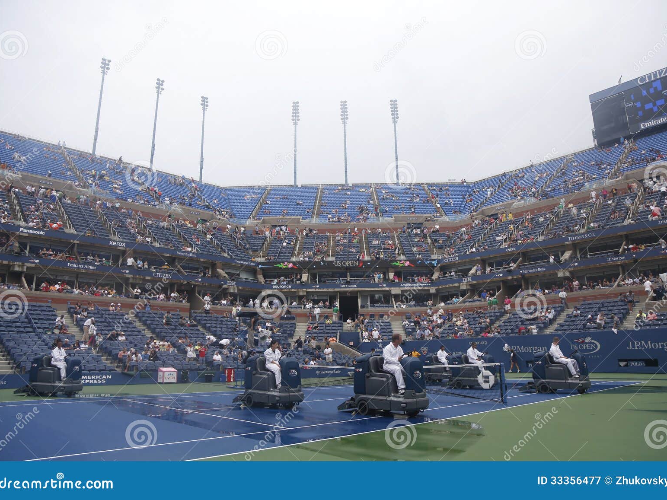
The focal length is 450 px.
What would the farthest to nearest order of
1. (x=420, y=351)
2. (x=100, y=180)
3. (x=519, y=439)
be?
(x=100, y=180), (x=420, y=351), (x=519, y=439)

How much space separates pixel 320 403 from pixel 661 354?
17798mm

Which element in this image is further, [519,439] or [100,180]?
[100,180]

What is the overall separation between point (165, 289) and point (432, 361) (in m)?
25.7

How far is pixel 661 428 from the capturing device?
24.2 ft

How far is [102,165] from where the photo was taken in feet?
153

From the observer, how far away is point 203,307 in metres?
36.0

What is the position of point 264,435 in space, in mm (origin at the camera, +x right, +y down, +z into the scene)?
(-1159, 3117, 7558)

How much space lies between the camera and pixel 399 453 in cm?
608

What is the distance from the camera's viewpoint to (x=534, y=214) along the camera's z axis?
137 ft

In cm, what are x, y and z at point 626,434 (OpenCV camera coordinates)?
(461, 291, 705)

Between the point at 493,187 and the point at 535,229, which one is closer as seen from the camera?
the point at 535,229

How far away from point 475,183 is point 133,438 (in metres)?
55.6

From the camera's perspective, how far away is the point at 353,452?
6.27m

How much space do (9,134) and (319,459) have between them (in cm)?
5031

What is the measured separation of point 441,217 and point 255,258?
2092 centimetres

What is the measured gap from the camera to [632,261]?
30.6 meters

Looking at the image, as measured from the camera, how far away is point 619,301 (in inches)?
1038

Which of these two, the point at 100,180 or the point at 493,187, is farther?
the point at 493,187

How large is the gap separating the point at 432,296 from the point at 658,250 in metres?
18.8

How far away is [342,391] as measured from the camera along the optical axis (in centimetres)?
1708

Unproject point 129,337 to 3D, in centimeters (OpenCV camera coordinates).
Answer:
(-1146, 490, 2532)
